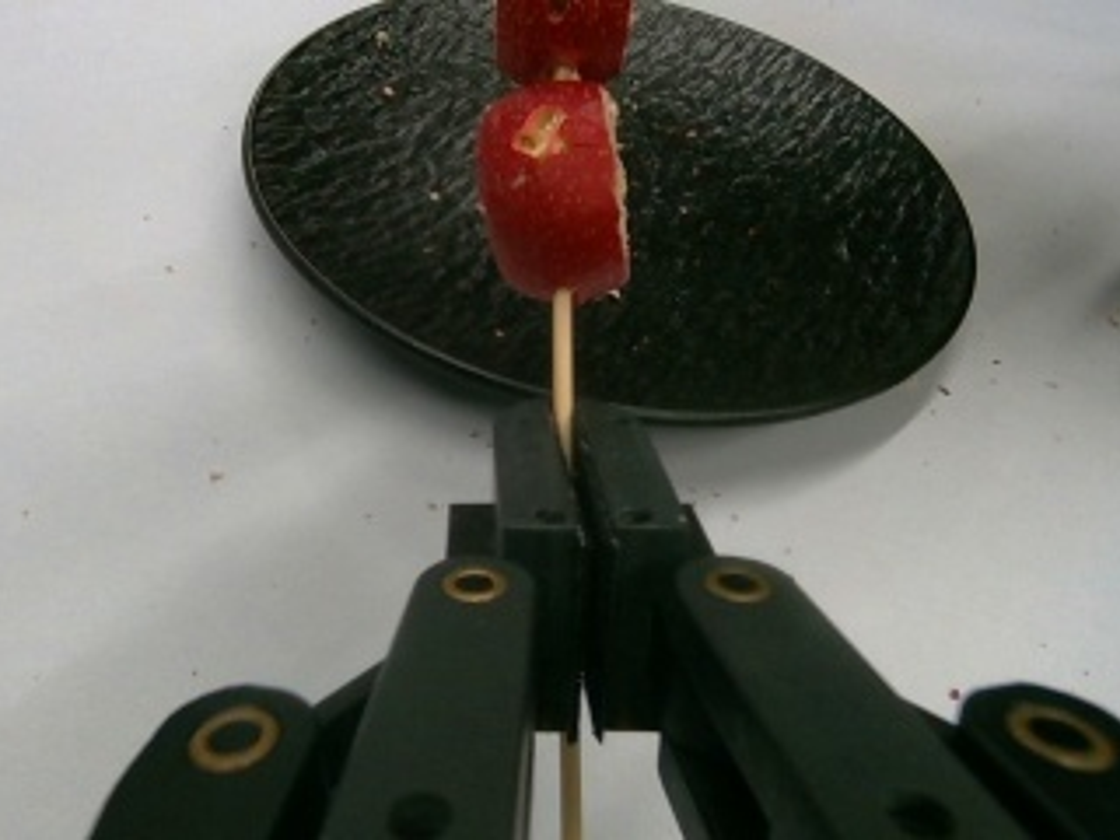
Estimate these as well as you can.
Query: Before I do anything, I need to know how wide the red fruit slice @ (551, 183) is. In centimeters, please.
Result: ~1.6 cm
